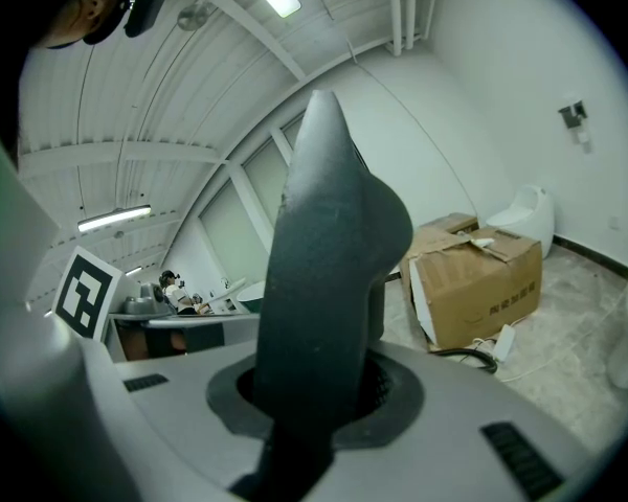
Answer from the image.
The z-distance from the camera to the point at (440,211) is 1.4 metres.
The image puts the point at (455,183) at a depth of 1.2 metres.
The distance separating the point at (315,316) and the point at (440,211) is roughly 1.9 metres.
The 3D distance between the point at (240,220) and the point at (421,206) comes to 2.7 metres.
The point at (421,206) is at a depth of 1.4 metres.
Along the camera's viewing axis, the point at (240,220) is 2.7 metres out.
